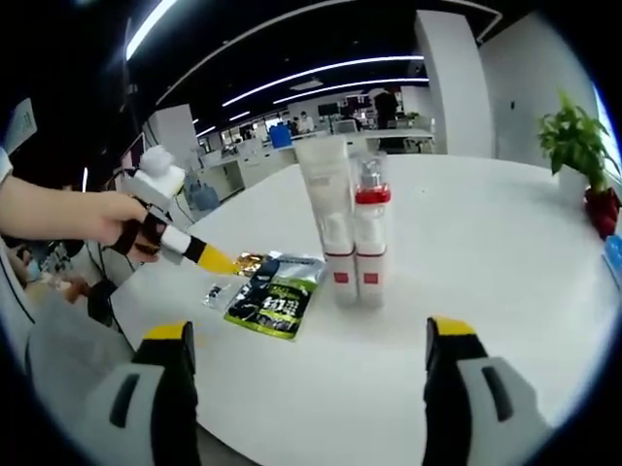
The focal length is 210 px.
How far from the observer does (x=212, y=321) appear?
0.248m

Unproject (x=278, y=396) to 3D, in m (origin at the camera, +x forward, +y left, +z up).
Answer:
(0.146, 0.030, -0.158)

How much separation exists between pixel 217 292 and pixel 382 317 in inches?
10.03

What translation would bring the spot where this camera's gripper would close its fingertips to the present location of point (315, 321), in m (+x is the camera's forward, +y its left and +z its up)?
(0.096, 0.004, -0.051)

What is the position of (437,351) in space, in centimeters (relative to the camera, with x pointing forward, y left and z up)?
(6.2, -5.4, -5.1)

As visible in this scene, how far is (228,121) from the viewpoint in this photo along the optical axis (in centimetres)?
476.3

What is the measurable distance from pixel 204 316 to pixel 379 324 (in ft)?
0.797

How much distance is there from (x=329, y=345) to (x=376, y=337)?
0.165 ft

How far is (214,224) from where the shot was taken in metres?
0.587

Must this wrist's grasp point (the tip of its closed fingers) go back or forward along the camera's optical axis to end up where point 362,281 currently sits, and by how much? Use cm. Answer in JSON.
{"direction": "forward", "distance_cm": 7.3}

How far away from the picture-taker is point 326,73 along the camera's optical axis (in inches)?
154.59

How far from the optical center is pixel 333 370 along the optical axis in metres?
0.164

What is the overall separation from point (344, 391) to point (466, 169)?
2.748ft

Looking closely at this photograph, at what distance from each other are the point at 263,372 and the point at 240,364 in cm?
3.1

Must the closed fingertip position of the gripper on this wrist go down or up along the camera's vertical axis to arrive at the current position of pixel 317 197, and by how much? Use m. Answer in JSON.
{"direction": "up", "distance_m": 0.094}

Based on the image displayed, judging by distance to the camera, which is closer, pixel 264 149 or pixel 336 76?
pixel 264 149

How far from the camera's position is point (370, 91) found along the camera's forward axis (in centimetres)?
436.3

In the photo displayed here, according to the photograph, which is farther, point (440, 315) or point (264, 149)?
point (264, 149)

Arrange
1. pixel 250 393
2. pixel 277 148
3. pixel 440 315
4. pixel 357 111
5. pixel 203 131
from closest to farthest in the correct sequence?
pixel 250 393 < pixel 440 315 < pixel 277 148 < pixel 357 111 < pixel 203 131

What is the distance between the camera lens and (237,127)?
481.2cm

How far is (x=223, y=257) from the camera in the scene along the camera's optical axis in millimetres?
241

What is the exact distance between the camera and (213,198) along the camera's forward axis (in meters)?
3.327

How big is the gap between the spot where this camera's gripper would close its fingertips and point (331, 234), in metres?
0.084

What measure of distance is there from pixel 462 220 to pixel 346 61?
476.3 cm

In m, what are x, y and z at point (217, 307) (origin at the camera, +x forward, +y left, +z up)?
(0.273, 0.140, -0.115)

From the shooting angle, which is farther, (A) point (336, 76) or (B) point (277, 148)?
(A) point (336, 76)

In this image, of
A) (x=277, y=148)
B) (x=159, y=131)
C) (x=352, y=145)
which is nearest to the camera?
(x=352, y=145)
